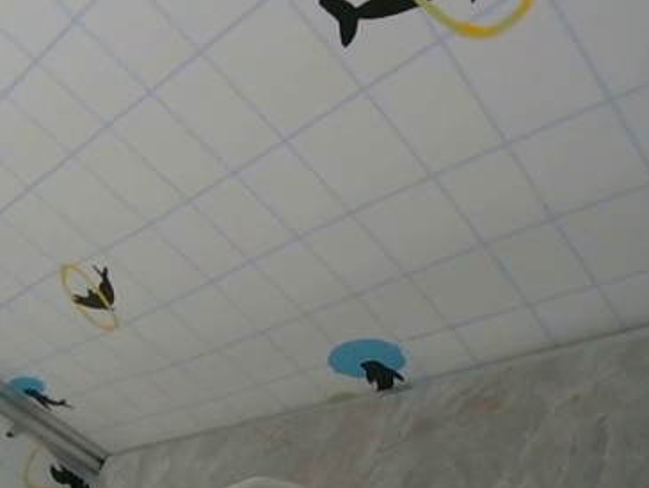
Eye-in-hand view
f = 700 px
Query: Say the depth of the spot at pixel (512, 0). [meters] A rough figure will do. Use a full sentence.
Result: In this image, the depth of the spot at pixel (512, 0) is roughly 0.43 meters.
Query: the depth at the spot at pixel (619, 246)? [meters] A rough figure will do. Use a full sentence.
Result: The estimated depth of the spot at pixel (619, 246) from the camera is 0.53 meters.
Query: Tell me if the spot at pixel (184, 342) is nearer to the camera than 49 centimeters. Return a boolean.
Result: false
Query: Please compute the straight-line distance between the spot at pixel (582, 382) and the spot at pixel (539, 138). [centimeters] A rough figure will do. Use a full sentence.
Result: Between the spot at pixel (582, 382) and the spot at pixel (539, 138), the distance is 20 centimeters.
